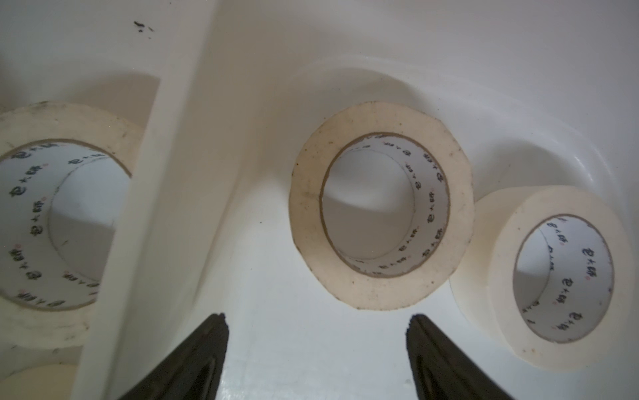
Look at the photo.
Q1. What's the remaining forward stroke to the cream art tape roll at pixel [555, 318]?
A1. 2 in

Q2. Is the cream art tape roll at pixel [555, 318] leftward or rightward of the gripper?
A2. right

